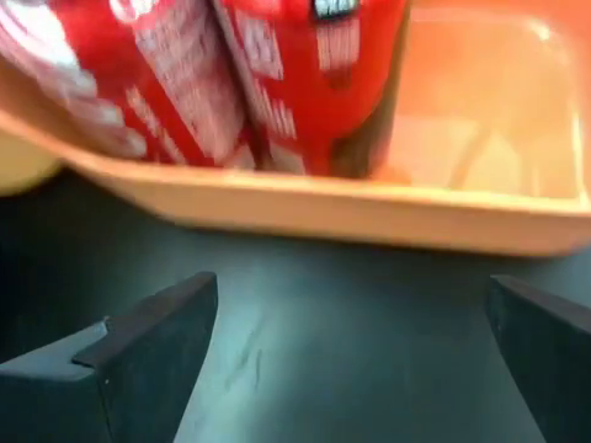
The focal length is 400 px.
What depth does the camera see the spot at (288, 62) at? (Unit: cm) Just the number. 11.6
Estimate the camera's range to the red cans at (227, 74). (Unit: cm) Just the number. 14.8
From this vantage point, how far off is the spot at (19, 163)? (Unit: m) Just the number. 0.214
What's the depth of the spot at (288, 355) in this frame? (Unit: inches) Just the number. 7.0
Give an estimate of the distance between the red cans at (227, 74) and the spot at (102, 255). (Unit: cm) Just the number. 11.8
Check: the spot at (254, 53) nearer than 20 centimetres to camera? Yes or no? Yes
